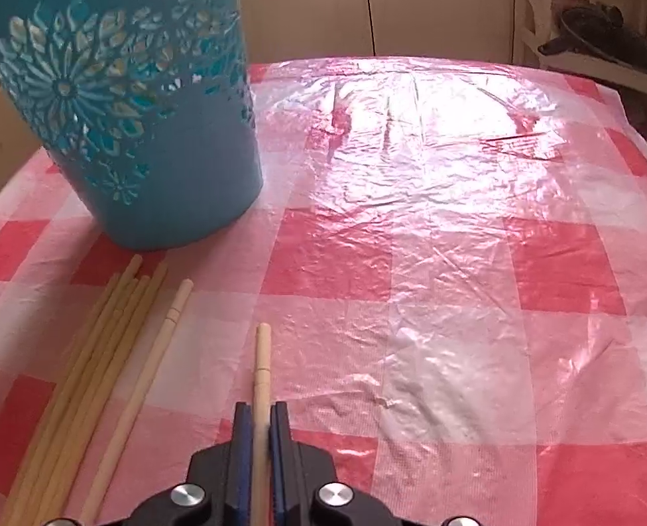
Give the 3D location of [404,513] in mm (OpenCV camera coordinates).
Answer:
(27, 73, 105)

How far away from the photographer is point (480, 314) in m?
0.154

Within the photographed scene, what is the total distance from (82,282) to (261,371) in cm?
11.9

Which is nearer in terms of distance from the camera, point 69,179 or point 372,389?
point 372,389

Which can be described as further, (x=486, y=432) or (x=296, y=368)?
(x=296, y=368)

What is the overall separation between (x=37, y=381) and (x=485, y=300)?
0.200 metres

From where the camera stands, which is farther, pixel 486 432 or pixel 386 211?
pixel 386 211

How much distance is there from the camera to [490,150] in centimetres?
23.1

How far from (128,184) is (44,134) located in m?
0.047

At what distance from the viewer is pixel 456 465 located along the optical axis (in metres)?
0.114

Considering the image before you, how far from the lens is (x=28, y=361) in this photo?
15.5 centimetres

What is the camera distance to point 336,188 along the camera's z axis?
8.53 inches

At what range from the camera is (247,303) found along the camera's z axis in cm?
16.9

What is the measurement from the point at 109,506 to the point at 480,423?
13.2 cm

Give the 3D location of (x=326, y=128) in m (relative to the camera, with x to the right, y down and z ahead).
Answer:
(0.004, -0.090, 0.263)

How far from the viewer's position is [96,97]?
12.9 centimetres

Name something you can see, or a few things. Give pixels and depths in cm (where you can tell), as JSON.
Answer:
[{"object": "basket", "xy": [123, 91], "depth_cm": 13.2}, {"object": "white shelf rack", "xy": [600, 5]}]

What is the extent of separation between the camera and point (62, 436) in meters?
0.126
